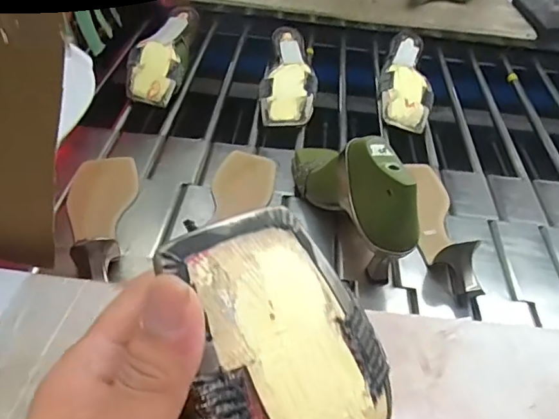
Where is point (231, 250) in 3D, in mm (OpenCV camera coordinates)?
(-18, 15, 185)

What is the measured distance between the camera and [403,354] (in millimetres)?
411

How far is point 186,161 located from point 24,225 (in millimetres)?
251

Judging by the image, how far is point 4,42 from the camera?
373mm

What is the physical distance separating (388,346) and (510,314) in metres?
0.192

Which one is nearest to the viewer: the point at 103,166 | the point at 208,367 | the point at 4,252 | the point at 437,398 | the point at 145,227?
the point at 208,367

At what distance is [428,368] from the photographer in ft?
1.337

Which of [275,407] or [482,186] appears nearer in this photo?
[275,407]

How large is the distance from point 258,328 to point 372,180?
1.073 feet

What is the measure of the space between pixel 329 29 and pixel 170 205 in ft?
1.932

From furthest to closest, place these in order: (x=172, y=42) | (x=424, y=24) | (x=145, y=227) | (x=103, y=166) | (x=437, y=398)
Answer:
(x=424, y=24), (x=172, y=42), (x=103, y=166), (x=145, y=227), (x=437, y=398)

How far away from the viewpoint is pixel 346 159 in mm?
533

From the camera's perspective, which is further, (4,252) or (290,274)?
(4,252)

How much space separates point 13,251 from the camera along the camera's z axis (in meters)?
0.463

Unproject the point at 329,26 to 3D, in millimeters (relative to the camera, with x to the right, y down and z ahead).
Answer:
(100, -372, 1023)

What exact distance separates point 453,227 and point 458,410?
0.276 meters

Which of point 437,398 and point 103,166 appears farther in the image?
point 103,166

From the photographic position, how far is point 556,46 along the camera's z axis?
1.040m

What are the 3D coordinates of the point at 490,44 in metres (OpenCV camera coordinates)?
(0.422, -0.330, 1.012)

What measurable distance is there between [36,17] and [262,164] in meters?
0.348

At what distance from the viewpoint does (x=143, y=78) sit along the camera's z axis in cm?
75.2

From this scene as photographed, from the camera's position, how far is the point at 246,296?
7.21 inches

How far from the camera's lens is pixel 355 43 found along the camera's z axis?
3.353ft
